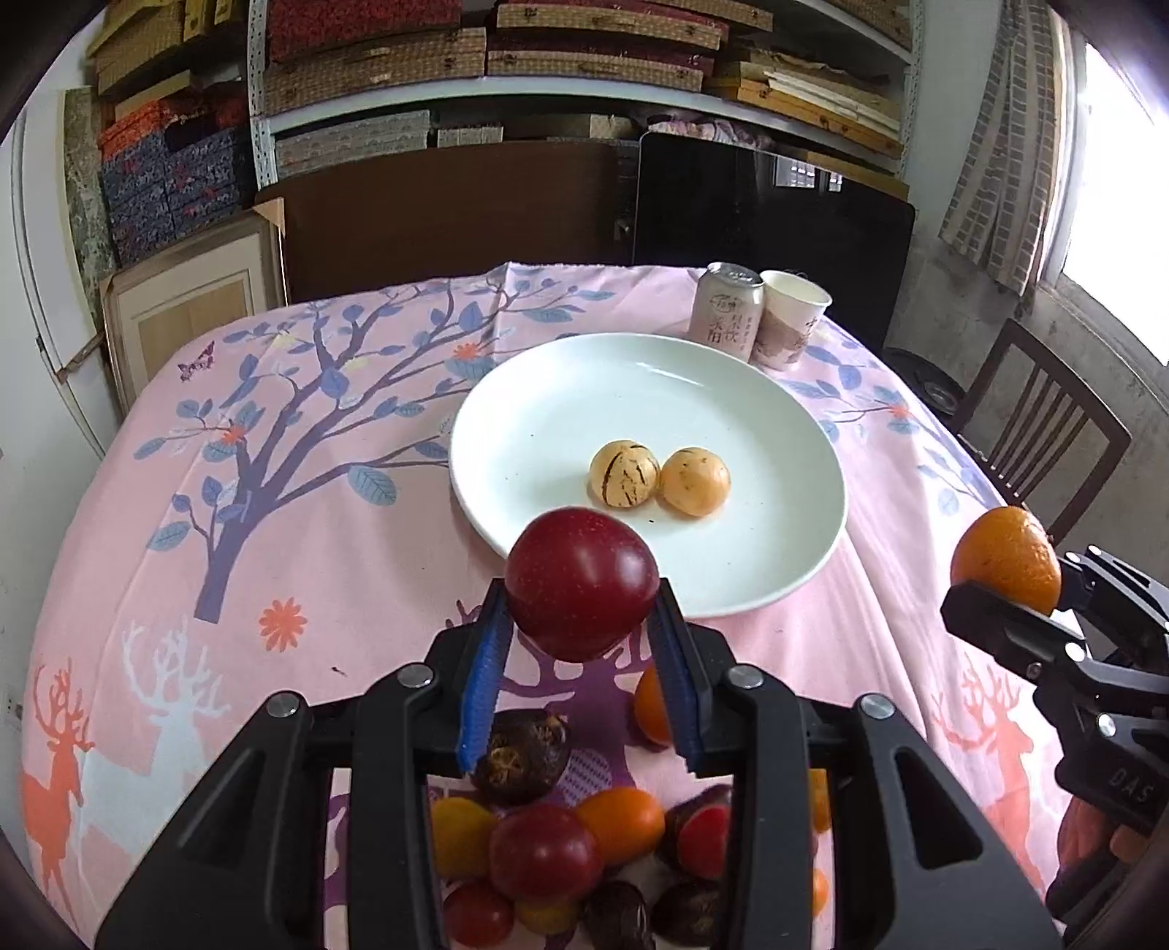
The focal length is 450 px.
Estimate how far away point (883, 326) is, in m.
1.207
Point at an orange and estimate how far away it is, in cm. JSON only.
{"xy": [627, 819], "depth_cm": 13.2}
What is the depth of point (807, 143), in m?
0.937
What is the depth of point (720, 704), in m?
0.073
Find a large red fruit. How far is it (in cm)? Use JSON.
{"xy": [582, 575], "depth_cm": 9.9}
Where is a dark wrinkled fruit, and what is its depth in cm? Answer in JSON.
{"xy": [525, 760], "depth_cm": 15.4}
